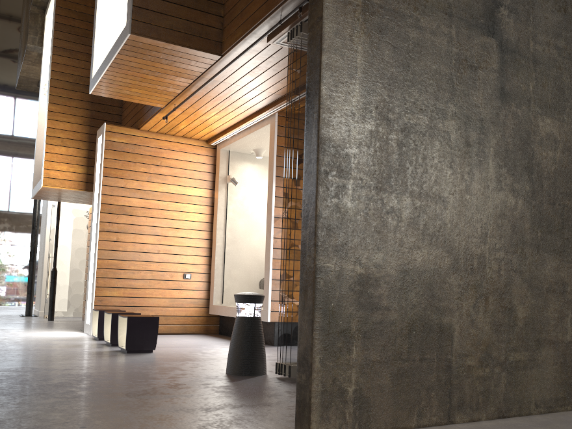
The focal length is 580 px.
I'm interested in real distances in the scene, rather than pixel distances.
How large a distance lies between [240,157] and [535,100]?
6.04m

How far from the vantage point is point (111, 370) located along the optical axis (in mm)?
4830

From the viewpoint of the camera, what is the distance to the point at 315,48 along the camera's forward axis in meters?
3.04

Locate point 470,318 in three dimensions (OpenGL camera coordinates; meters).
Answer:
(1.07, -0.61, -3.31)

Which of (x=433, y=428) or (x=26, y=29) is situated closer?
(x=433, y=428)

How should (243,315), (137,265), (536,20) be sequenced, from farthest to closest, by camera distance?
(137,265)
(243,315)
(536,20)

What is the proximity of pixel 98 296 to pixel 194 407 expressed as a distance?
5.25 m

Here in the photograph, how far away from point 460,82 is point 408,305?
1.38m

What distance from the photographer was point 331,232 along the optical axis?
2901 millimetres

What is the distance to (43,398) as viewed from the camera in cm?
356

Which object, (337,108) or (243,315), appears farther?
(243,315)

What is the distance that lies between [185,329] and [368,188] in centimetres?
637

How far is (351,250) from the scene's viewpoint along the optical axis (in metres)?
2.95

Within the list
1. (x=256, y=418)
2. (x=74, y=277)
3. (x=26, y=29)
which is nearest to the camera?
(x=256, y=418)

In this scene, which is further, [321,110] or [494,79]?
[494,79]

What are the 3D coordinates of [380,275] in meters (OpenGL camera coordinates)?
(0.50, -0.32, -3.02)

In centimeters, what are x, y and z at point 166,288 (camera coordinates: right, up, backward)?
(-182, -113, -872)

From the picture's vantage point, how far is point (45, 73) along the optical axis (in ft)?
35.2

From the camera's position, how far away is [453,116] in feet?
11.1

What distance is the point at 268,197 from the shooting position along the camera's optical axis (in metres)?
7.51

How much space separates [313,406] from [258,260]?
6582mm

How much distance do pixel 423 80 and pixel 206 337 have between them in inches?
237

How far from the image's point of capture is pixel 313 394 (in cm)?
276
